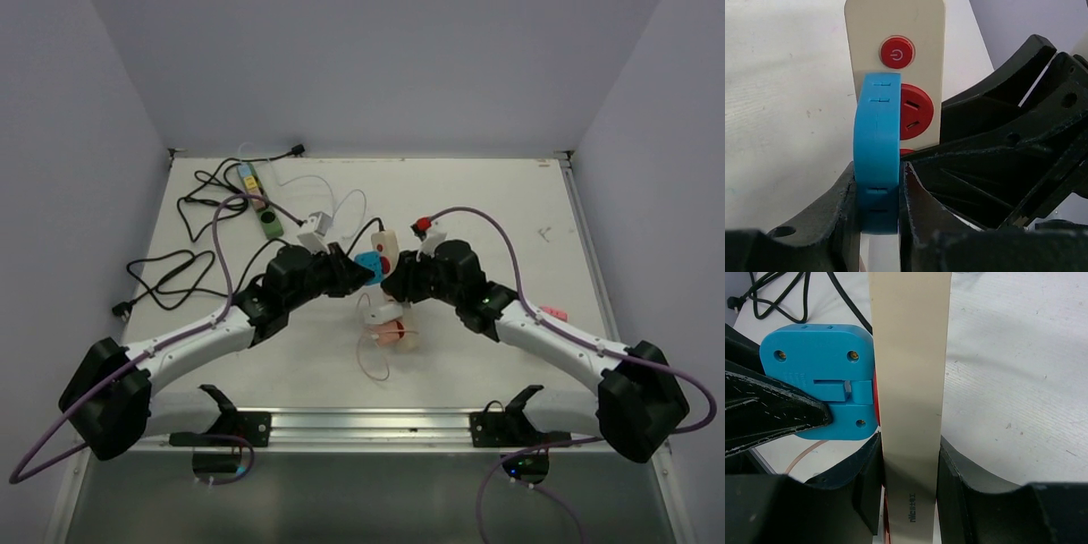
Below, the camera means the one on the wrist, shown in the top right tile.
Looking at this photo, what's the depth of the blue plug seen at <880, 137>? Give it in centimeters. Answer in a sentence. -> The blue plug seen at <880, 137> sits 10.8 centimeters from the camera.
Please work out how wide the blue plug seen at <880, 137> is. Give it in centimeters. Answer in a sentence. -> For the blue plug seen at <880, 137>, the width is 1.6 centimeters.
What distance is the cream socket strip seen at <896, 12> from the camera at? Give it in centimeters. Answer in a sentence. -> The estimated depth of the cream socket strip seen at <896, 12> from the camera is 13.3 centimeters.
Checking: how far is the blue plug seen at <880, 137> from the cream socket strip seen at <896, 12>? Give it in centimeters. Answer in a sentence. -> From the blue plug seen at <880, 137> to the cream socket strip seen at <896, 12> it is 5.9 centimeters.
